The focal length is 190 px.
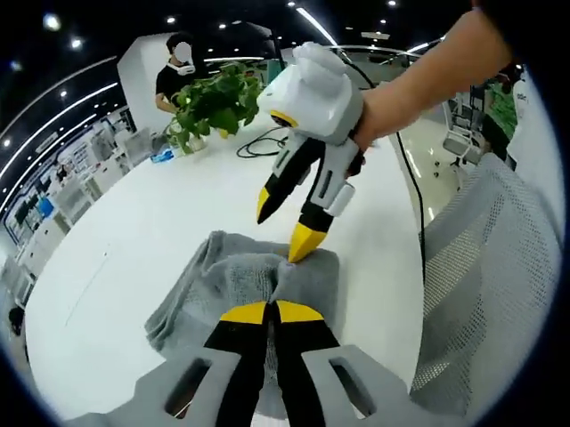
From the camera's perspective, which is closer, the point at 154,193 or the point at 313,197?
the point at 313,197

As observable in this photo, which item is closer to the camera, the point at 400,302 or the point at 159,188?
the point at 400,302

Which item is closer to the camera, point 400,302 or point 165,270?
point 400,302

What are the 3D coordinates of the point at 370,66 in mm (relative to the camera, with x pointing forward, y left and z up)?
(3169, -2274, 3769)

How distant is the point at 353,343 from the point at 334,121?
207mm

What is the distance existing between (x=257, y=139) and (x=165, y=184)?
355 mm

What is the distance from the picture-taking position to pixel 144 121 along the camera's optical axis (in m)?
2.403

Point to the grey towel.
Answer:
(258, 271)

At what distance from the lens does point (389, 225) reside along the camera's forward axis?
258mm

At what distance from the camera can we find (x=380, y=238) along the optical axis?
0.796ft

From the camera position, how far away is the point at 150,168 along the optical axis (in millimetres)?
703

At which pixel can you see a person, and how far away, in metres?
[178,75], 1.025 metres

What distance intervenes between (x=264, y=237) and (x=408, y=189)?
293mm

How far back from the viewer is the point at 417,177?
166.6 centimetres

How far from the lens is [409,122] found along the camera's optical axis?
0.454 ft

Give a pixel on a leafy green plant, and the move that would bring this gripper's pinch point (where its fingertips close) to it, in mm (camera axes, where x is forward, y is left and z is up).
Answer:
[214, 102], offset (360, 198, 404)

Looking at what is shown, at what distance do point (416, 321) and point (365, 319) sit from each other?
0.212 feet

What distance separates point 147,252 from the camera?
29.6 centimetres

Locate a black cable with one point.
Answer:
(263, 142)

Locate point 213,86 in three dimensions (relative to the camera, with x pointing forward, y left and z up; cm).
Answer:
(45.1, 20.0, 39.7)

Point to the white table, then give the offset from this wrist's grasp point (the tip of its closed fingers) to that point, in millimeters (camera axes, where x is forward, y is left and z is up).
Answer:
[134,241], offset (201, 318, -4)

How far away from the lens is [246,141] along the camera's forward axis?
0.647m
